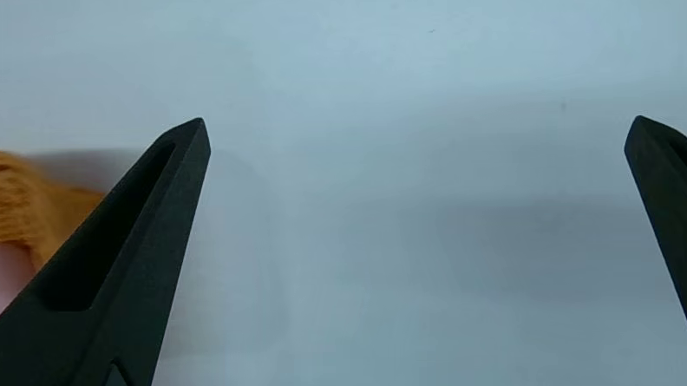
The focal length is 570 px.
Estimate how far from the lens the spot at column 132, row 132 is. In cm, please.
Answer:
36.3 centimeters.
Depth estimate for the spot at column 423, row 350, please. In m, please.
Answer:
0.368 meters.
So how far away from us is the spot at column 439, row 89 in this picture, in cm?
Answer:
33.8 centimeters.
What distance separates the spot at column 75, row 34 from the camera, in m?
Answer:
0.357 meters.
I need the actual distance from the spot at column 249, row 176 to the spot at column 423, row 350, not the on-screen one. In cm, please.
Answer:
15.9 centimeters.
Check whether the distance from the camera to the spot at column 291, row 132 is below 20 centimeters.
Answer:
No.
